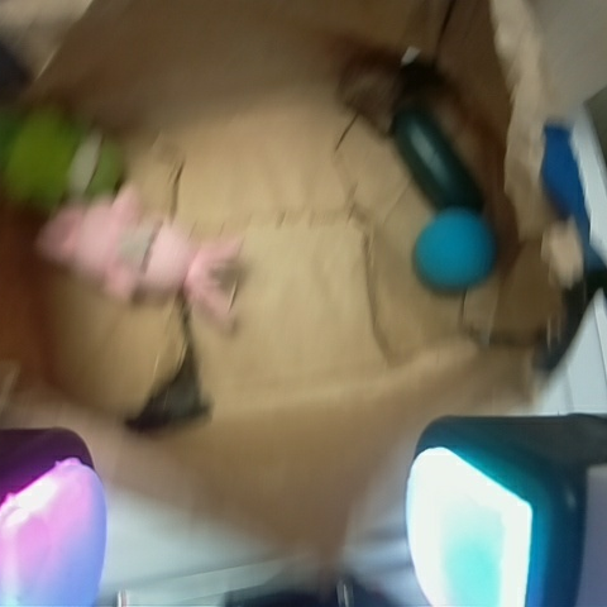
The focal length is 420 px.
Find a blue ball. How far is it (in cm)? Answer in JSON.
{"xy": [454, 248], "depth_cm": 21.1}
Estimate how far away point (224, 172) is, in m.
0.242
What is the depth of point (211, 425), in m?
0.232
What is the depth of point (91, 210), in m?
0.212
